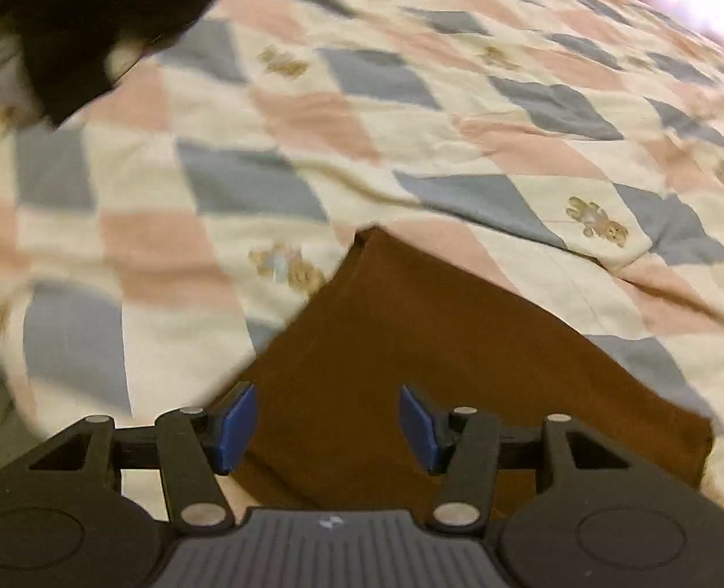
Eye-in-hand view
closest to lens, the spot at (x=578, y=118) or the spot at (x=322, y=366) ... the spot at (x=322, y=366)
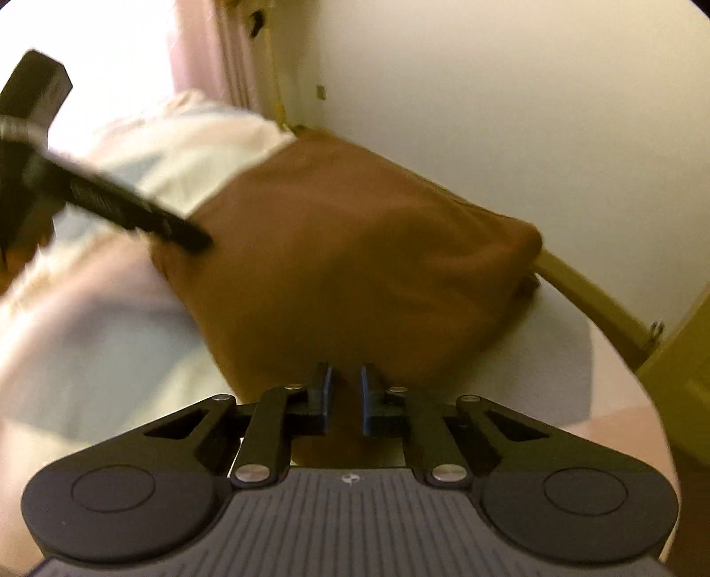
closest to lens, the spot at (x=247, y=94) or the spot at (x=565, y=227) ... the spot at (x=565, y=227)
